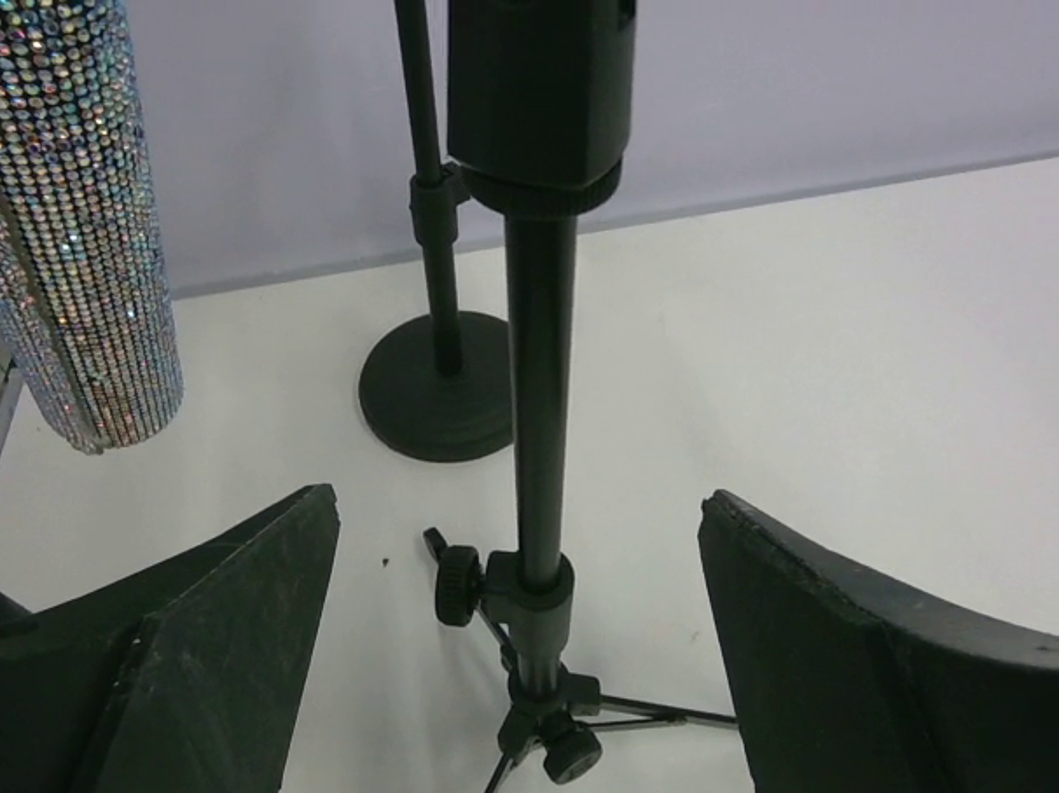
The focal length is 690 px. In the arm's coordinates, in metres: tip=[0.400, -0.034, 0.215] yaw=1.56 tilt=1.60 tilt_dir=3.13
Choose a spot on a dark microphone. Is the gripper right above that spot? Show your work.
Dark microphone: at (539, 79)
Where the gripper would land: (513, 508)
Gap right in the picture ≈ 0.007 m
Gap up in the picture ≈ -0.012 m (as if seen from straight overhead; perspective puts the point's pixel above the landing spot)
Picture right, in the arm's axes = (cos(yaw), sin(yaw)) = (cos(1.56), sin(1.56)) = (0.011, 1.000)
Picture up, in the arm's axes = (-sin(yaw), cos(yaw)) = (-1.000, 0.011)
Move = gap right * picture right + gap up * picture up = 0.007 * (0.011, 1.000) + (-0.012) * (-1.000, 0.011) = (0.012, 0.007) m
New position = tip + move = (0.400, -0.034) + (0.012, 0.007) = (0.412, -0.027) m
Length of the move = sqrt(0.012^2 + 0.007^2) = 0.014 m
Lined up (within 0.02 m)? 0.014 < 0.02, so yes
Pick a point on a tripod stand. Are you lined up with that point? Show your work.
Tripod stand: at (539, 402)
Where the gripper would land: (513, 508)
Gap right in the picture ≈ 0.006 m
Gap up in the picture ≈ -0.004 m
Picture right, in the arm's axes = (cos(yaw), sin(yaw)) = (cos(1.56), sin(1.56)) = (0.011, 1.000)
Picture up, in the arm's axes = (-sin(yaw), cos(yaw)) = (-1.000, 0.011)
Move = gap right * picture right + gap up * picture up = 0.006 * (0.011, 1.000) + (-0.004) * (-1.000, 0.011) = (0.004, 0.006) m
New position = tip + move = (0.400, -0.034) + (0.004, 0.006) = (0.404, -0.028) m
Length of the move = sqrt(0.004^2 + 0.006^2) = 0.007 m
Lined up (within 0.02 m)? 0.007 < 0.02, so yes
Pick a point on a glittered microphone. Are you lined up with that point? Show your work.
Glittered microphone: at (72, 210)
Where the gripper would land: (513, 508)
Gap right in the picture ≈ -0.078 m
Gap up in the picture ≈ 0.026 m
Picture right, in the arm's axes = (cos(yaw), sin(yaw)) = (cos(1.56), sin(1.56)) = (0.011, 1.000)
Picture up, in the arm's axes = (-sin(yaw), cos(yaw)) = (-1.000, 0.011)
Move = gap right * picture right + gap up * picture up = -0.078 * (0.011, 1.000) + 0.026 * (-1.000, 0.011) = (-0.027, -0.078) m
New position = tip + move = (0.400, -0.034) + (-0.027, -0.078) = (0.373, -0.112) m
Length of the move = sqrt((-0.027)^2 + (-0.078)^2) = 0.083 m
Lined up (within 0.02 m)? 0.083 >= 0.02, so no
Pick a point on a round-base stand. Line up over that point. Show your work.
Round-base stand: at (439, 393)
Where the gripper would land: (513, 508)
Gap right in the picture ≈ -0.053 m
Gap up in the picture ≈ 0.196 m
Picture right, in the arm's axes = (cos(yaw), sin(yaw)) = (cos(1.56), sin(1.56)) = (0.011, 1.000)
Picture up, in the arm's axes = (-sin(yaw), cos(yaw)) = (-1.000, 0.011)
Move = gap right * picture right + gap up * picture up = -0.053 * (0.011, 1.000) + 0.196 * (-1.000, 0.011) = (-0.197, -0.051) m
New position = tip + move = (0.400, -0.034) + (-0.197, -0.051) = (0.203, -0.085) m
Length of the move = sqrt((-0.197)^2 + (-0.051)^2) = 0.203 m
Already lined up (within 0.02 m)? 0.203 >= 0.02, so no
